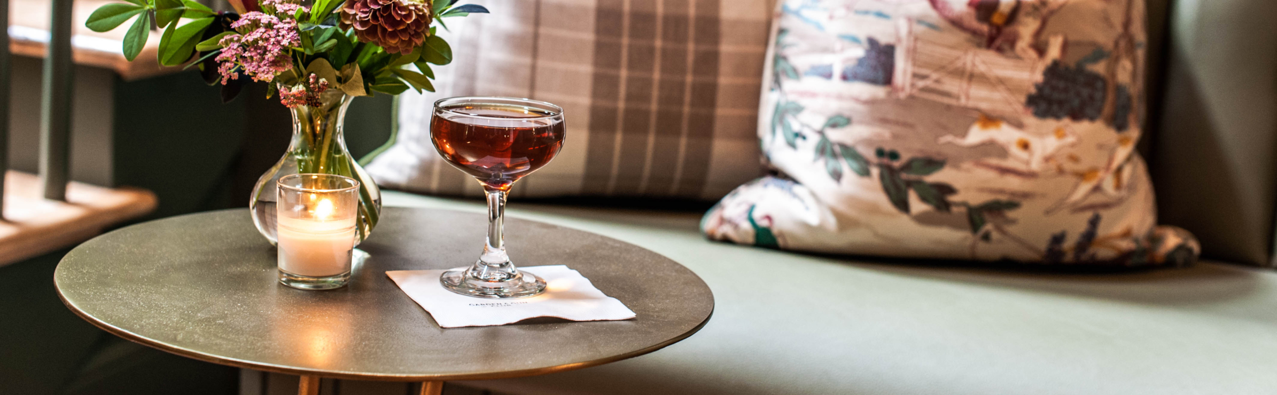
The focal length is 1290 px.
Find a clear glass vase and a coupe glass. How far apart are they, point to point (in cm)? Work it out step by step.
Clear glass vase: at (317, 159), depth ≈ 97.5 cm
Coupe glass: at (497, 168), depth ≈ 89.1 cm
Difference across the image ≈ 14.5 cm
Depth difference = 97.5 - 89.1 = 8.4 cm
Distance = √(difference across the image² + depth difference²) = √(14.5² + 8.4²) = 16.8 cm
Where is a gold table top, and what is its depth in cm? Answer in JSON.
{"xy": [365, 315], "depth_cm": 84.9}
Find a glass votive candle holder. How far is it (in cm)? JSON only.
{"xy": [316, 229], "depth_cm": 87.0}
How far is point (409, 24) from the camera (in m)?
0.882
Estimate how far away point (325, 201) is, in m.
0.871
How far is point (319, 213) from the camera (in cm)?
87.2
